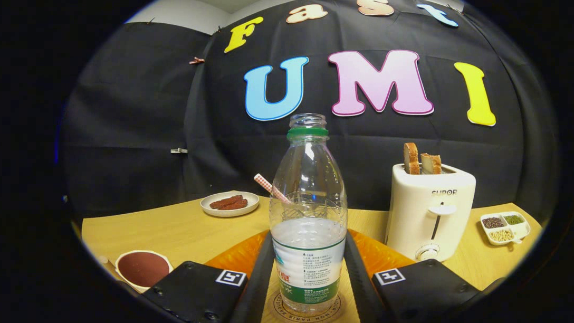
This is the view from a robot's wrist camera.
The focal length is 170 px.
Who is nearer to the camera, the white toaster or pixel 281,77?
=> The white toaster is in front.
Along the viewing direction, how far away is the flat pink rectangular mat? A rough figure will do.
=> This image doesn't seem to have a flat pink rectangular mat in it.
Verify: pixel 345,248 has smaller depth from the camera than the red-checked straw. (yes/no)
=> yes
